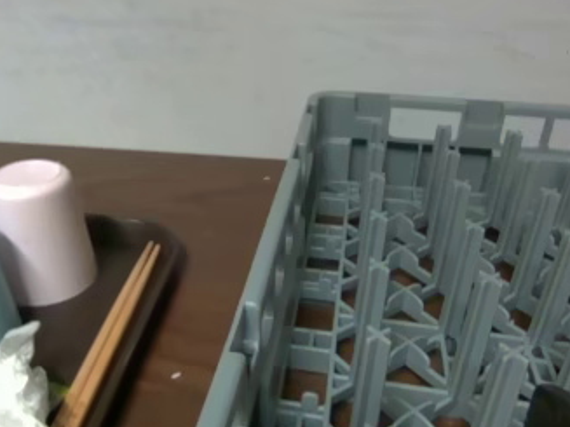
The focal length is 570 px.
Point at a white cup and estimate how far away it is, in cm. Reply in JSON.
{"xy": [35, 213], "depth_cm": 35.7}
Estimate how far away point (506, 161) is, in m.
0.455
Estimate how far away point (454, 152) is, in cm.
43.3
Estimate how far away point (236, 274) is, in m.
0.429
